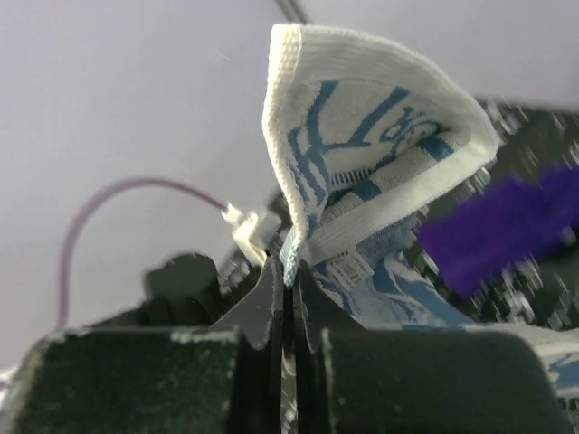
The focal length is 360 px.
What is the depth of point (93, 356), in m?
0.03
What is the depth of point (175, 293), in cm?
33.0
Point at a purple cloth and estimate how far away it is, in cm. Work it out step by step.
Location: (511, 223)
Edge pixels: (489, 189), (526, 257)
Size in the image = sqrt((526 - 489)**2 + (257 - 189)**2) = 77 px
Real size ~ 11.9 cm
Distance from the camera = focal length * real size / size in the image = 360 * 11.9 / 77 = 55.6 cm
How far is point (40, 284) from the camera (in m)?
0.63
